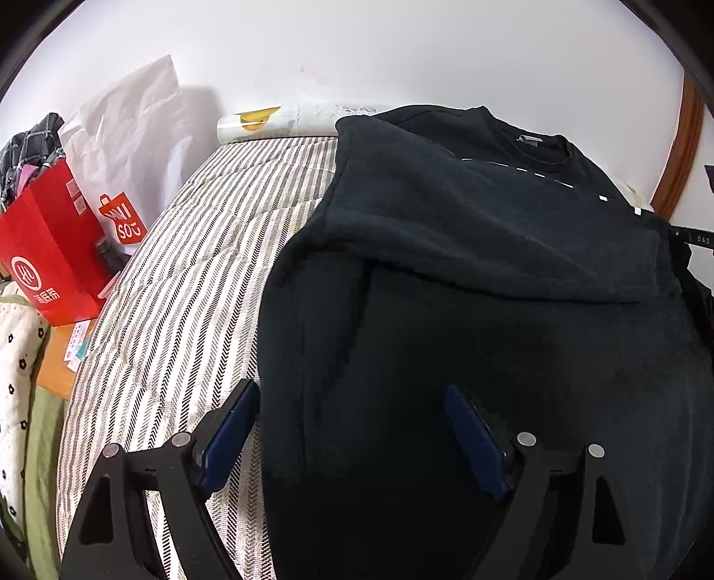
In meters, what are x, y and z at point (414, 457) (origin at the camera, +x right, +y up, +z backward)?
(0.024, -0.060, -0.096)

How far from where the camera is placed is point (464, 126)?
26.5 centimetres

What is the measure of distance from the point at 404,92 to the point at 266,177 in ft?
0.808

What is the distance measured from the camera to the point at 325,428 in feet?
0.333

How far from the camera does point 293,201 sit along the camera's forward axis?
0.686ft

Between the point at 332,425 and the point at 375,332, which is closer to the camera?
the point at 332,425

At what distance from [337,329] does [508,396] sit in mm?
86

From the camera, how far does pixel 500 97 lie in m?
0.283

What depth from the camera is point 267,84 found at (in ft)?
0.923

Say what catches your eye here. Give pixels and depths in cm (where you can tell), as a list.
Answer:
- rolled sheet (286, 121): 28.7 cm
- red paper bag (49, 250)
- black sweatshirt (469, 268): 14.2 cm
- striped bed cover (201, 268): 16.1 cm
- white shopping bag (130, 147)

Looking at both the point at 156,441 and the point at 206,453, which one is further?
the point at 156,441

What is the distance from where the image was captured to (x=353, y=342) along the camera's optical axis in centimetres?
12.3

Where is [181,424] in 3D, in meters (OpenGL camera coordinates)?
(-0.081, -0.055, -0.102)

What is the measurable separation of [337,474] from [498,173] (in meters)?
0.262

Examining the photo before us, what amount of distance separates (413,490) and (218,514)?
0.265ft

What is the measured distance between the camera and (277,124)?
288 millimetres

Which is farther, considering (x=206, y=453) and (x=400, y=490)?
(x=400, y=490)

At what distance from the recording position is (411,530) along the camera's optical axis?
0.256 ft
